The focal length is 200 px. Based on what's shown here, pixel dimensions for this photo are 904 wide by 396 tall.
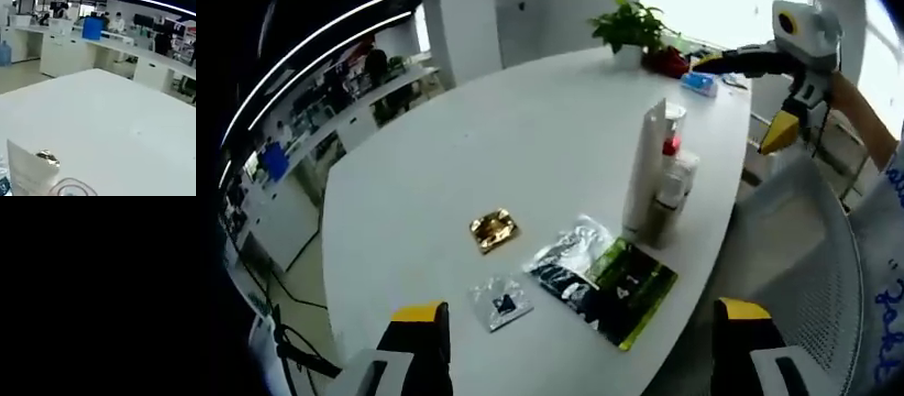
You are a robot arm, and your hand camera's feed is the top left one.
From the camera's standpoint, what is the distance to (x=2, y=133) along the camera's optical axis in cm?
46.1

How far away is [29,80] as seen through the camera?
2.832 meters

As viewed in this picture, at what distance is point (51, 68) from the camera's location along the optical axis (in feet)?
10.016

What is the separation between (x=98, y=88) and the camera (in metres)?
0.915

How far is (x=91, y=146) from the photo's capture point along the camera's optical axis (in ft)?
1.625

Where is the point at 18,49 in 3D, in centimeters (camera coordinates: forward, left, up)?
(345.4, 143.9, 95.5)

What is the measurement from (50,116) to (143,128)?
308mm

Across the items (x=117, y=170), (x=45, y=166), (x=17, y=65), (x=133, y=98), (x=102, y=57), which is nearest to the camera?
(x=45, y=166)

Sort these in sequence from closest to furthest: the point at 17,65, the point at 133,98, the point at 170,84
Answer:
the point at 133,98 < the point at 170,84 < the point at 17,65

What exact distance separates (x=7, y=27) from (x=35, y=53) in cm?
76.8

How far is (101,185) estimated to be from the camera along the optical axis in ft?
1.239

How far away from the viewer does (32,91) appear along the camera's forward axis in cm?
73.9

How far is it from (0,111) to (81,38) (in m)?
2.432

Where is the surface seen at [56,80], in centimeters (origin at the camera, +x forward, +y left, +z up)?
(91.0, 19.1, 8.6)

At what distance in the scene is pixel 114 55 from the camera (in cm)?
335.8

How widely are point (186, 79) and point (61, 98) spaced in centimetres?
273.4

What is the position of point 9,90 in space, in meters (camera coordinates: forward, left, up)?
(2.355, 1.105, 0.124)

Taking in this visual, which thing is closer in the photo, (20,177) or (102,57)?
(20,177)

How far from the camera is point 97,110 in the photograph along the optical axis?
69.8 centimetres

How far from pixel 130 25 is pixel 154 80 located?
3.452 metres

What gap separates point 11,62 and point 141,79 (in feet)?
7.914

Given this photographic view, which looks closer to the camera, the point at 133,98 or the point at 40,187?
the point at 40,187
